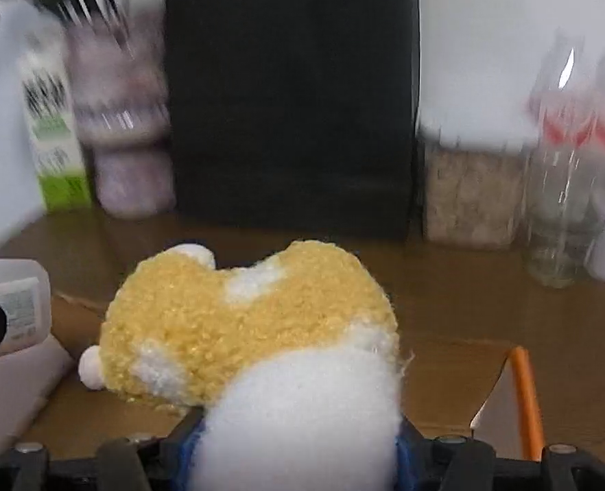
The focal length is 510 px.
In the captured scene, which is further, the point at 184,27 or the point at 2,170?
the point at 2,170

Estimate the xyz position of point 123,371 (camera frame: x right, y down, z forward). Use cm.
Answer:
(-5.5, 3.8, 14.8)

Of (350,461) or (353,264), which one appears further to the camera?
(353,264)

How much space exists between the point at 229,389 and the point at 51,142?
0.584 m

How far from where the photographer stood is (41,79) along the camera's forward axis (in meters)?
0.556

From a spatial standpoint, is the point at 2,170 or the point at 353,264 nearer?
the point at 353,264

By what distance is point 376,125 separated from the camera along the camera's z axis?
1.523 feet

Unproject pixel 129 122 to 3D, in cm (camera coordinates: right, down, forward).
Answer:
(-18.9, -13.9, 53.3)

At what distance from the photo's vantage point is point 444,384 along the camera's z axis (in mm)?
273

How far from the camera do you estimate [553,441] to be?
0.278 m

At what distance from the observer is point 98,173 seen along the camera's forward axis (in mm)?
595

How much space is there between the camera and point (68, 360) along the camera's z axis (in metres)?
0.340

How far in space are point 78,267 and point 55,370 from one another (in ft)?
0.611

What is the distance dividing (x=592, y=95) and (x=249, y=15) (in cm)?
35.7

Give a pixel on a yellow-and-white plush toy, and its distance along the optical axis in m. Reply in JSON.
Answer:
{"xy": [268, 349], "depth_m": 0.131}

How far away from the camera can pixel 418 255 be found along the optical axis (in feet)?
1.603

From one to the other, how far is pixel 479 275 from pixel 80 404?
356 mm

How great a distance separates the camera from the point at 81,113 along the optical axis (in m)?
0.541
